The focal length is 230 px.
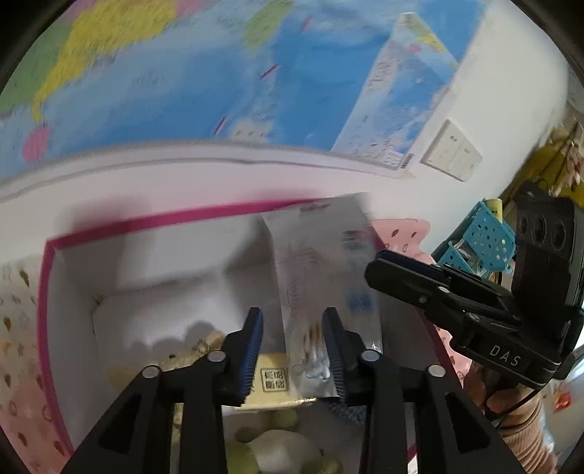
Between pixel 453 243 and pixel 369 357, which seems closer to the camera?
pixel 369 357

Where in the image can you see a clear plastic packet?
(321,276)

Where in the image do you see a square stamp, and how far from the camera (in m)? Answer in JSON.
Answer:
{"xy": [273, 379], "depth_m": 0.168}

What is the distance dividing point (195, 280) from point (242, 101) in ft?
0.60

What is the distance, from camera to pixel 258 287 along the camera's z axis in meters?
0.26

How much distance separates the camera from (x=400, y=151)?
0.821 feet

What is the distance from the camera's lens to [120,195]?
0.479ft

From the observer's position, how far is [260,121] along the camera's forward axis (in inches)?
6.12

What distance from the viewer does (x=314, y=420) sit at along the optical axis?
18.1cm

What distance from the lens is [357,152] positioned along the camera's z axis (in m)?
0.23

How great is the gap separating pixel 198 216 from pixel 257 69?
4.74 inches

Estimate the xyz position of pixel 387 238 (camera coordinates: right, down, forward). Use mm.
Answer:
(172, -31, 383)

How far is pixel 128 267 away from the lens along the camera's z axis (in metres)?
0.16

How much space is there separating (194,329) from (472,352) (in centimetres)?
22.4

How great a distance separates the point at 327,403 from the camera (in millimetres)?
196

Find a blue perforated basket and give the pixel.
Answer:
[489,241]

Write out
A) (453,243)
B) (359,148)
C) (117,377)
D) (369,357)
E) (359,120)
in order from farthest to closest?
(453,243) → (359,148) → (359,120) → (117,377) → (369,357)

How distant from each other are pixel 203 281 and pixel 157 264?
62 mm

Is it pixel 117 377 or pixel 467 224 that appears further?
pixel 467 224

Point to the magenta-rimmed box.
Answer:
[47,292]

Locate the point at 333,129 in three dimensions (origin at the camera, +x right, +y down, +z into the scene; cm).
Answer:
(3.8, -12.0, 18.9)
